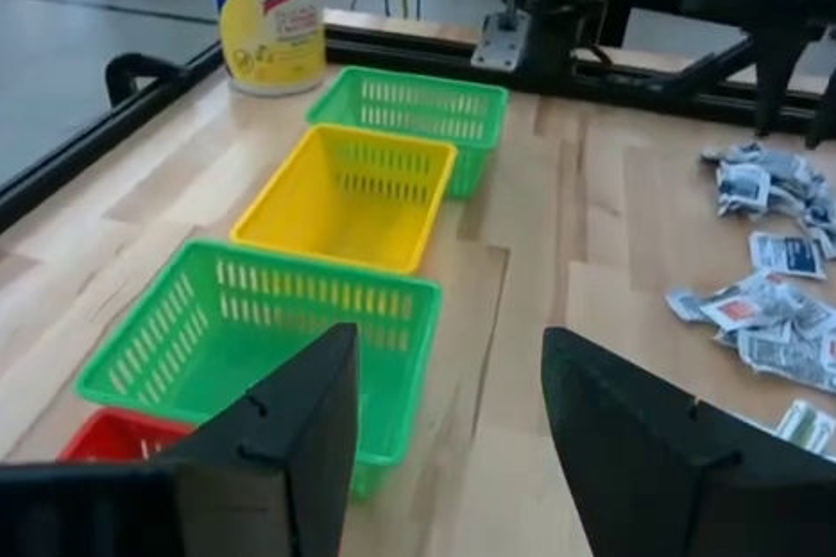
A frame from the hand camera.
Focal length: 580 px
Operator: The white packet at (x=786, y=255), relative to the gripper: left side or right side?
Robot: right
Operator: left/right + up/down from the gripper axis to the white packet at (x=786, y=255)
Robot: 11.0 inches to the right, 3.9 inches down
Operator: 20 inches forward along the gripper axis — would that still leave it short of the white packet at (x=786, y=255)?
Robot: no
